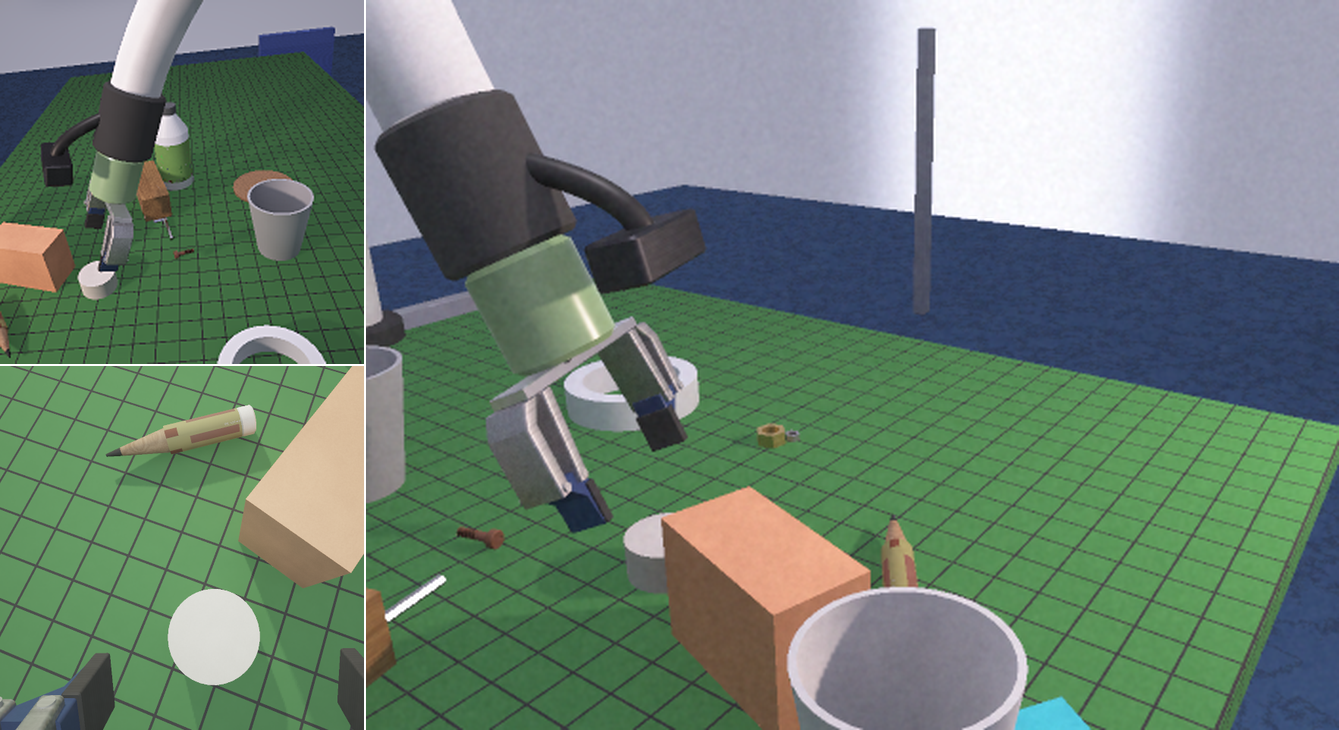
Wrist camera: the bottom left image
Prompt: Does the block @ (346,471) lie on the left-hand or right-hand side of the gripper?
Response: right

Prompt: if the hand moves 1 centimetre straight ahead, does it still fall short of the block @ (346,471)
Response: yes

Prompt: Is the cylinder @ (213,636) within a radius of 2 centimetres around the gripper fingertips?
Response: no

